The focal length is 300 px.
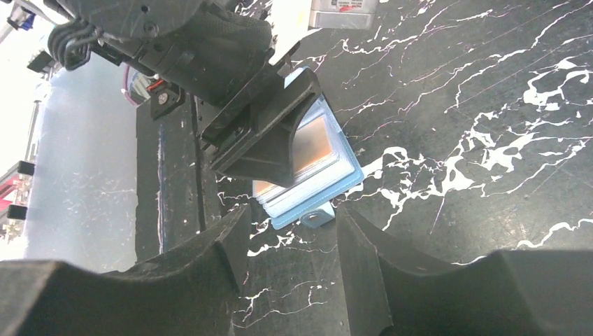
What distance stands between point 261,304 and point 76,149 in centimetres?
55.2

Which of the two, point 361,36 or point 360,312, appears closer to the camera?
point 360,312

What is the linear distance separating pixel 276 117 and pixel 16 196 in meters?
0.825

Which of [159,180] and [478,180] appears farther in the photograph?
[159,180]

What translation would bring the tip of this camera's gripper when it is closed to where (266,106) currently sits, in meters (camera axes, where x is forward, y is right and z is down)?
(0.056, -0.019, -0.063)

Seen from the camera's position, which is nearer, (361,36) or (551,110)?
(551,110)

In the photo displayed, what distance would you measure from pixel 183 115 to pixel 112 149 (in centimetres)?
17.9

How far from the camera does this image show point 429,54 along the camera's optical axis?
277 millimetres

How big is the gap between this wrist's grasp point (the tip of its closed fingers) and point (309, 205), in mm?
136

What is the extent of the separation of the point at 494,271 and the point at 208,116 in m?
0.207

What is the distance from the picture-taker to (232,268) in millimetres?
104

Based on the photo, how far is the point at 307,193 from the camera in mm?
279

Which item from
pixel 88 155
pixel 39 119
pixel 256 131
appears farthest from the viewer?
pixel 39 119

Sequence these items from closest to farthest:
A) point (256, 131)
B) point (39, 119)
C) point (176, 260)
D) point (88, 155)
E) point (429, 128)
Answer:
1. point (176, 260)
2. point (256, 131)
3. point (429, 128)
4. point (88, 155)
5. point (39, 119)

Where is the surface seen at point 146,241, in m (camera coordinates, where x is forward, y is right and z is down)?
(0.405, -0.202, 0.095)

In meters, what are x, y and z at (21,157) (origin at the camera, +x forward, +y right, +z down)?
(0.761, -0.700, -0.035)

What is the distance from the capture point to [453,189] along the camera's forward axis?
0.235 m

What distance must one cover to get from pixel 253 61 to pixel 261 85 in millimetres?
17

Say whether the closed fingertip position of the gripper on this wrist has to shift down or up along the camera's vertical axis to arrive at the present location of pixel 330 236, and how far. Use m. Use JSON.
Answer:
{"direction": "down", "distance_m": 0.041}

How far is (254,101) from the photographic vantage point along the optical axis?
20.7 centimetres

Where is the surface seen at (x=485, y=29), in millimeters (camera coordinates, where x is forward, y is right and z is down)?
(258, 162, -122)

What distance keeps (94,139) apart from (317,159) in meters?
0.520

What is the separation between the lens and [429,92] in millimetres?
267

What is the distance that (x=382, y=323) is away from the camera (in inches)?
2.75

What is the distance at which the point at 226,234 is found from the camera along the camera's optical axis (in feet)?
0.326

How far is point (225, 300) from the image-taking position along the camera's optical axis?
0.095 metres

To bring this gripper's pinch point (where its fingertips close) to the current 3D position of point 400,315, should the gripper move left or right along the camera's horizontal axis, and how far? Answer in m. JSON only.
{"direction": "right", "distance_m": 0.022}
